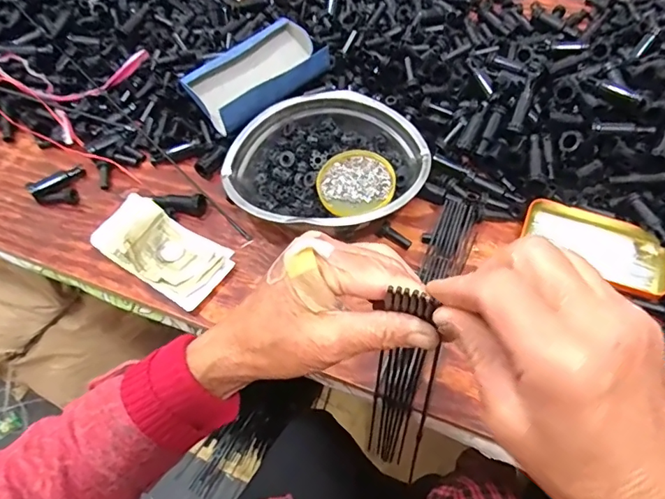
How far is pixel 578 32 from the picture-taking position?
689mm

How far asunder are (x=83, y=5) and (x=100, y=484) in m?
0.720

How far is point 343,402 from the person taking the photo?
1231 millimetres

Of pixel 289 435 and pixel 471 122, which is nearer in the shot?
pixel 471 122

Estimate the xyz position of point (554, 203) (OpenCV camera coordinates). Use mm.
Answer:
(243, -51, 533)

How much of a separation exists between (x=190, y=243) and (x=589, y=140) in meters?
0.461

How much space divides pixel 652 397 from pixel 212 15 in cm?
71.4

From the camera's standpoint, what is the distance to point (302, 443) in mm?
690

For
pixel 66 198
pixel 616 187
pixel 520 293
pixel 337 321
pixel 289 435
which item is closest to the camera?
pixel 520 293

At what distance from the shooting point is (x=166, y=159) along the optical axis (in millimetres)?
629

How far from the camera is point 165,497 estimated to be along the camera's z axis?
113.1 cm

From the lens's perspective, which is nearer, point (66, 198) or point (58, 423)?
point (58, 423)

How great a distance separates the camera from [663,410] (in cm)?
19.7

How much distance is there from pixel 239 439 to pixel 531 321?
109.7 cm

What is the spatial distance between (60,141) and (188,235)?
0.829 feet

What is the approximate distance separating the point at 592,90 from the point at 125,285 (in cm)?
57.2

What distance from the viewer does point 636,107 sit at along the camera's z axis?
1.781 ft

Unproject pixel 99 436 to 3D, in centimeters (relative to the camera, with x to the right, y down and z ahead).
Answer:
(-13.7, 11.0, 29.1)

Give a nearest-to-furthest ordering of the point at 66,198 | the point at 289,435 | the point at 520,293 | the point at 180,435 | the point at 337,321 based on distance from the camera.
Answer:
1. the point at 520,293
2. the point at 337,321
3. the point at 180,435
4. the point at 66,198
5. the point at 289,435

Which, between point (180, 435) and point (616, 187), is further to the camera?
point (616, 187)

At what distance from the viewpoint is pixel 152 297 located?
0.528 m

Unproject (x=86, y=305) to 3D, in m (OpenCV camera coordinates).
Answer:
(-0.467, 0.106, 0.939)

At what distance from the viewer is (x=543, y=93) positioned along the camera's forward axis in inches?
23.94
